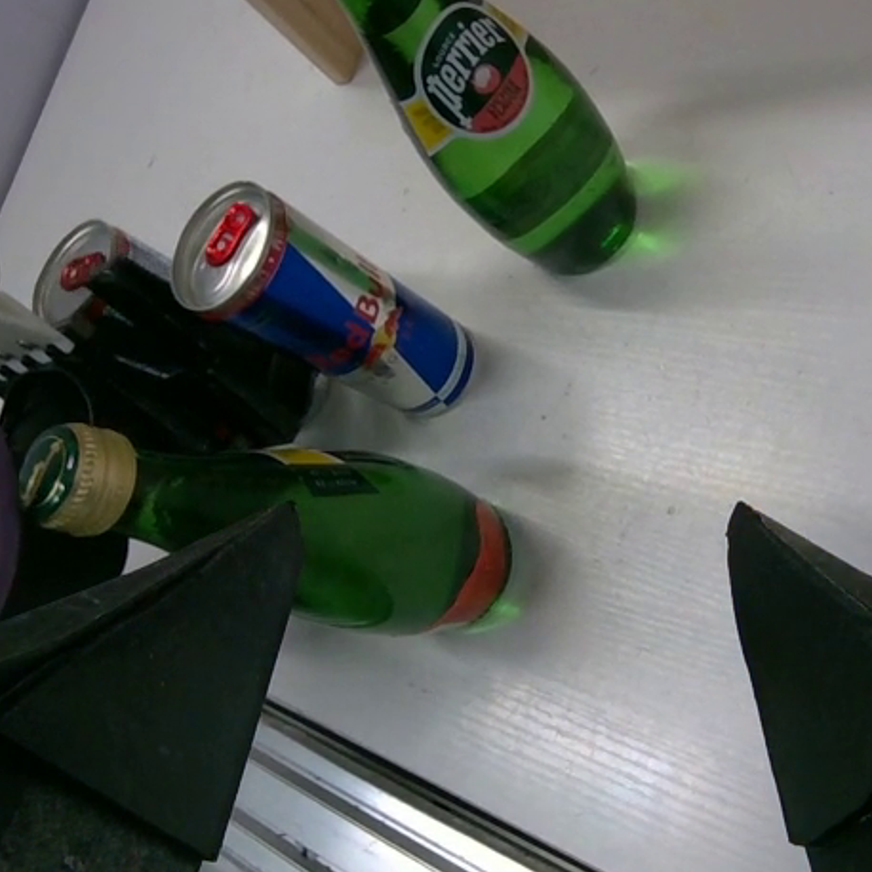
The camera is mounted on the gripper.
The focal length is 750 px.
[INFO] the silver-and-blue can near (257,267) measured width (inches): 1.8
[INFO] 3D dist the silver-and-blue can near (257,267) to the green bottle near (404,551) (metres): 0.109
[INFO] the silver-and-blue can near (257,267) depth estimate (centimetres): 25.4
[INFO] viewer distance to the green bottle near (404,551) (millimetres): 258
